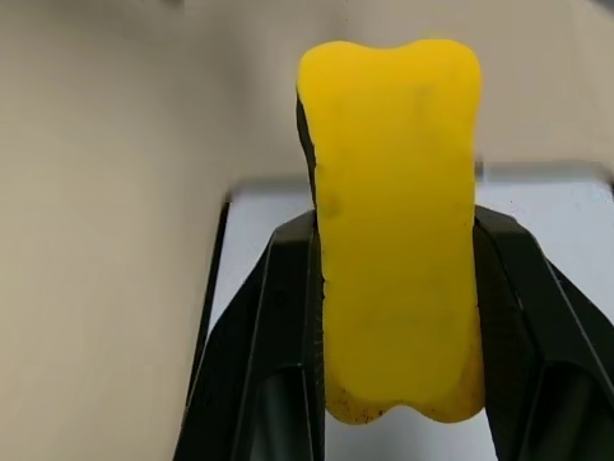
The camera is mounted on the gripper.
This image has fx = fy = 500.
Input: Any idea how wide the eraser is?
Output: 2.5 cm
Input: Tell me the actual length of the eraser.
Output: 5.9 cm
